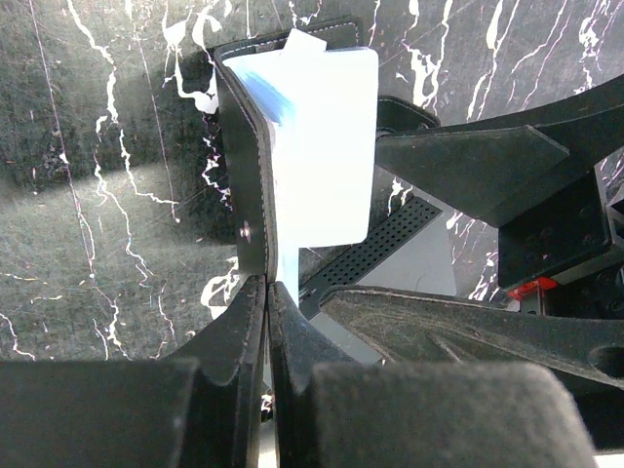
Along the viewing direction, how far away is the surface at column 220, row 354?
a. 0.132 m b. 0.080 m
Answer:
b
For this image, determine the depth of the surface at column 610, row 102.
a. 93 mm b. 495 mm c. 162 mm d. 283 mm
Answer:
c
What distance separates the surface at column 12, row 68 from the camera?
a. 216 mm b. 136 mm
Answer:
b
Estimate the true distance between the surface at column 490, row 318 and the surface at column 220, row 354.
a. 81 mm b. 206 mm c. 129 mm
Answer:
a
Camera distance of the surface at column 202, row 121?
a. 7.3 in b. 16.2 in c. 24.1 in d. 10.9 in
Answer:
a
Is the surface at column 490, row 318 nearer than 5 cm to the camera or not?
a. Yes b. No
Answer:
b
